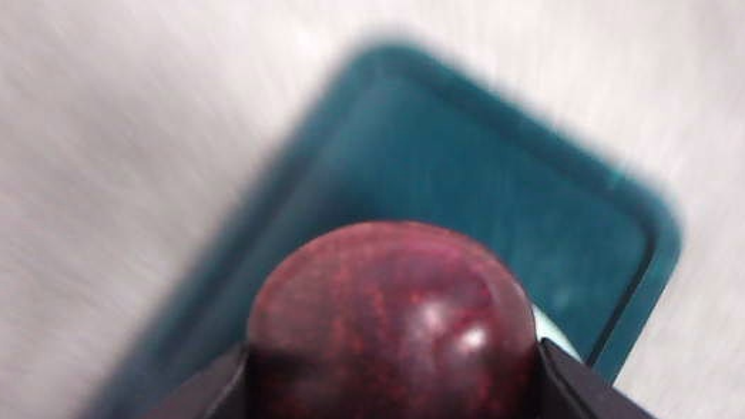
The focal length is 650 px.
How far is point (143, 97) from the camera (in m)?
0.287
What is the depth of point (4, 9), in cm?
29.6
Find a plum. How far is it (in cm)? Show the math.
Location: (395, 376)
Opposite edges: (248, 379), (533, 386)
Size in pixels = √((533 - 248)² + (386 - 379)²) = 285 px
Physical size ≈ 4.8 cm
Depth = focal length × physical size / size in pixels = 650 × 4.8 / 285 = 10.9 cm
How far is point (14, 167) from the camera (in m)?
0.276
